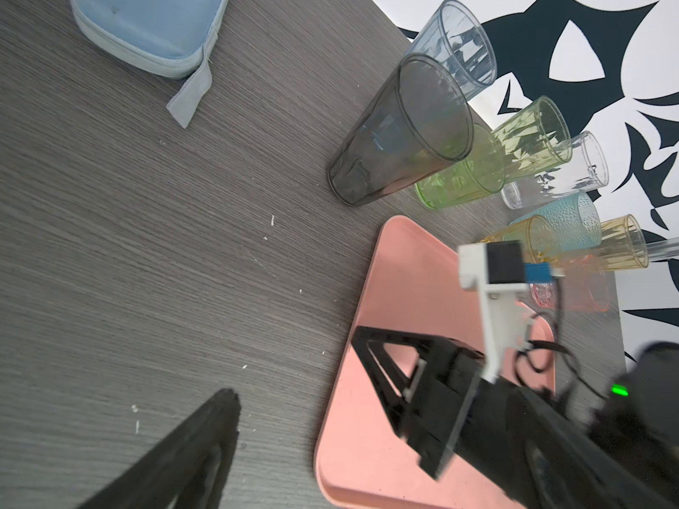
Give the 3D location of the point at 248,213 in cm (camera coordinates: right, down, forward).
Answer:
(-8.0, -3.6, 26.7)

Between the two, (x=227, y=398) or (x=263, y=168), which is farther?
(x=263, y=168)

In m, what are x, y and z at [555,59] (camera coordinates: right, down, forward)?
(0.360, -0.304, 0.424)

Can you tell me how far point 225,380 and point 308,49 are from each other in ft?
1.11

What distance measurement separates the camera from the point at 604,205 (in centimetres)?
63.1

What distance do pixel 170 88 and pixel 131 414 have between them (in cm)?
23.5

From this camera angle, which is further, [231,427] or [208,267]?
[208,267]

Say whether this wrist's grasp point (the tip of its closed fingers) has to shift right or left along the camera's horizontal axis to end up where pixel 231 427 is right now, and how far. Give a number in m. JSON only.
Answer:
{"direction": "left", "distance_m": 0.045}

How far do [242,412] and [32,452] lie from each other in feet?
0.36

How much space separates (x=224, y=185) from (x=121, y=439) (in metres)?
0.18

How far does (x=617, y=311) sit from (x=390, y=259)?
733 millimetres

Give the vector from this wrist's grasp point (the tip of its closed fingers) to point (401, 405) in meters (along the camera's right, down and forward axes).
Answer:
(0.034, 0.049, 0.100)

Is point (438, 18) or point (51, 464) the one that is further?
point (438, 18)

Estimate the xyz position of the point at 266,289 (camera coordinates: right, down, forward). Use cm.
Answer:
(-6.2, 2.9, 26.2)

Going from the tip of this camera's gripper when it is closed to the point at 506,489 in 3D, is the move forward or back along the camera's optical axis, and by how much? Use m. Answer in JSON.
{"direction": "forward", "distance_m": 0.065}

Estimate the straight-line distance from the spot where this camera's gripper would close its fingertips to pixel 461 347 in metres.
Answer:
0.12

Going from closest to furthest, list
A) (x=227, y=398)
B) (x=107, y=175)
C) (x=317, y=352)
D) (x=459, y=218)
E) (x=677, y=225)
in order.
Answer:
(x=227, y=398) → (x=107, y=175) → (x=317, y=352) → (x=459, y=218) → (x=677, y=225)

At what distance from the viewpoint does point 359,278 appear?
1.016 feet

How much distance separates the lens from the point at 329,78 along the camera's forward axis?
34.3 centimetres

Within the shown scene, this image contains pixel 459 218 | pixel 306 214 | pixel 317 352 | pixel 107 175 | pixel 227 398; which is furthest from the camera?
pixel 459 218

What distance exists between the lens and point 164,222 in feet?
0.77

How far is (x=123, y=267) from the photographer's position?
0.720ft

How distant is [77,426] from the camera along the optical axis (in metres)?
0.20

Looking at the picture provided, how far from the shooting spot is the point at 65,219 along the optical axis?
210 millimetres

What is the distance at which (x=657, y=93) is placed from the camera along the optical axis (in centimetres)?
41.1

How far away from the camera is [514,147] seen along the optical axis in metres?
0.34

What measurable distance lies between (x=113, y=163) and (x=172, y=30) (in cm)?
10.5
